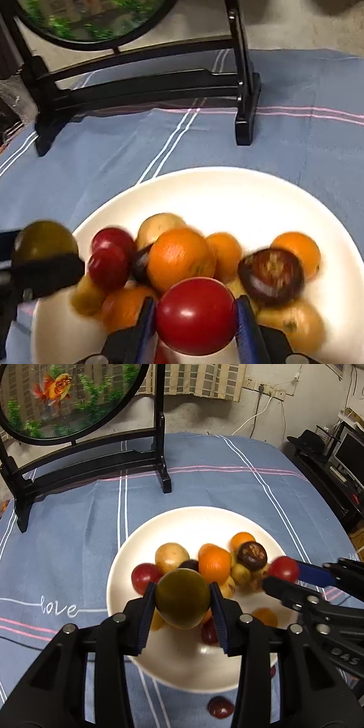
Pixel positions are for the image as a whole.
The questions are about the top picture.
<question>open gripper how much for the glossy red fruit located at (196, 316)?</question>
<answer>1.2 inches</answer>
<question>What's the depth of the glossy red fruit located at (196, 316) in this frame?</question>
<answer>4.1 inches</answer>
